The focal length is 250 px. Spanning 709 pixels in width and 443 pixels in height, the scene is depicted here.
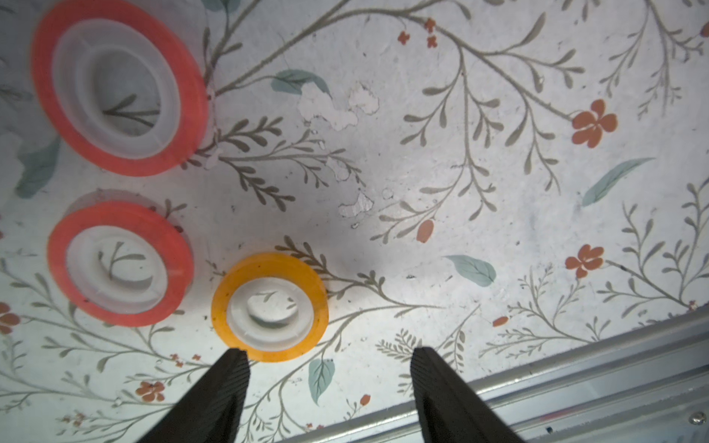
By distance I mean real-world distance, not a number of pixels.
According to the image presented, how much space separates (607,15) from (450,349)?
0.488 feet

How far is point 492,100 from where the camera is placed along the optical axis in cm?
10.2

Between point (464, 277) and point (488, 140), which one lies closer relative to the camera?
point (488, 140)

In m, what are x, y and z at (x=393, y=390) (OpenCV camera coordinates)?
(0.022, 0.092, 0.148)

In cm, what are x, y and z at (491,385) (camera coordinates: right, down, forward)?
(8.2, 9.3, 16.0)

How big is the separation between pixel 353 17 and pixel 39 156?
126mm

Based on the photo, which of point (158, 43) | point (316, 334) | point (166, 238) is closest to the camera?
point (158, 43)

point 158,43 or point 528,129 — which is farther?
point 528,129

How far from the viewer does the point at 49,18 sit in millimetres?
72

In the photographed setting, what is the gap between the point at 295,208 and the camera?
105mm

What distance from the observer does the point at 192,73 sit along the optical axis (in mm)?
83

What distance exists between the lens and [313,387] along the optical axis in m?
0.140

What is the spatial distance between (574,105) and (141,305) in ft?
0.666

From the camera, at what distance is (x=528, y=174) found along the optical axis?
0.114 m

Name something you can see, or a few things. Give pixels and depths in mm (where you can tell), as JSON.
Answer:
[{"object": "aluminium rail", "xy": [577, 365], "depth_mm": 164}, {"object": "yellow tape ring", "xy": [269, 307]}]

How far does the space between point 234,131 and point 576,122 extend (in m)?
0.137

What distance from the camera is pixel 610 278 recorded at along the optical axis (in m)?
0.142

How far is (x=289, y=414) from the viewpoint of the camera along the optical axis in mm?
146
